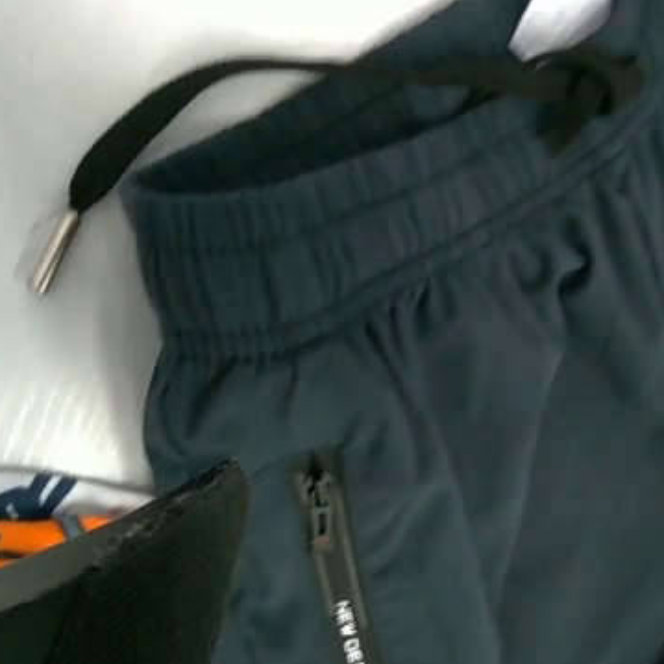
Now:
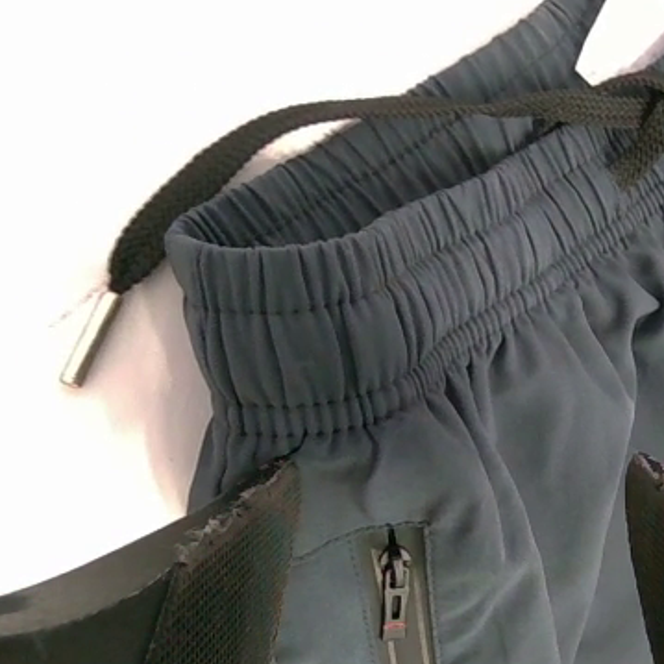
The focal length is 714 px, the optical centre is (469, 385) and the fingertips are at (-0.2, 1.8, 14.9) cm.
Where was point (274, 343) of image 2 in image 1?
[205, 278]
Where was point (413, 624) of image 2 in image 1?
[338, 539]
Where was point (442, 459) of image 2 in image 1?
[355, 385]
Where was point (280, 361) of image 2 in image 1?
[211, 294]
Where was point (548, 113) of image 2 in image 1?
[480, 84]
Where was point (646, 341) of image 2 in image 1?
[574, 296]
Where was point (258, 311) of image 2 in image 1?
[190, 251]
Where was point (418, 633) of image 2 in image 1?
[343, 547]
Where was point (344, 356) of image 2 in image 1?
[267, 291]
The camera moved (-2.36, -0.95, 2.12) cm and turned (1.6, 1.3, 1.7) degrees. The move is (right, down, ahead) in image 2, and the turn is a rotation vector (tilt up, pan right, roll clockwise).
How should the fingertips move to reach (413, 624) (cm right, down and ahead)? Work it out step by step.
Same point in image 1: (338, 539)
Lens distortion: small
Corrected for the turn = (338, 539) rotated by (-1.6, -1.3, -1.7) degrees = (325, 565)
Shift in x = 325 - 413 = -88 px
Pixels from centre = 325 - 469 = -144 px
Depth = (focal length × move right - pixels from centre × move ahead) / shift = (714 × (-2.36) - (-144) × 2.12) / (-88) = (-1685.04 - (-305.28)) / (-88) = -1379.76 / (-88) = 15.7 cm
Right of the camera = (x - centre x) × depth / focal length = (413 - 469) × 15.7 / 714 = -1.2 cm
Down from the camera = (y - centre y) × depth / focal length = (624 - 385) × 15.7 / 714 = 5.3 cm
Offset = (right, down, depth) - fingertips = (-1.2, 5.3, 15.7) - (-0.2, 1.8, 14.9) = (-1.0, 3.5, 0.8) cm
Between the fingers? no
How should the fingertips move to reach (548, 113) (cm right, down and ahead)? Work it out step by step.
Same point in image 1: (480, 84)
Lens distortion: small
Corrected for the turn = (480, 84) rotated by (-1.6, -1.3, -1.7) degrees = (455, 107)
Shift in x = 455 - 548 = -93 px
Pixels from centre = 455 - 469 = -14 px
Depth = (focal length × move right - pixels from centre × move ahead) / shift = (714 × (-2.36) - (-14) × 2.12) / (-93) = (-1685.04 - (-29.68)) / (-93) = -1655.36 / (-93) = 17.8 cm
Right of the camera = (x - centre x) × depth / focal length = (548 - 469) × 17.8 / 714 = 2.0 cm
Down from the camera = (y - centre y) × depth / focal length = (113 - 385) × 17.8 / 714 = -6.8 cm
Offset = (right, down, depth) - fingertips = (2.0, -6.8, 17.8) - (-0.2, 1.8, 14.9) = (2.2, -8.6, 2.9) cm
Between the fingers? no
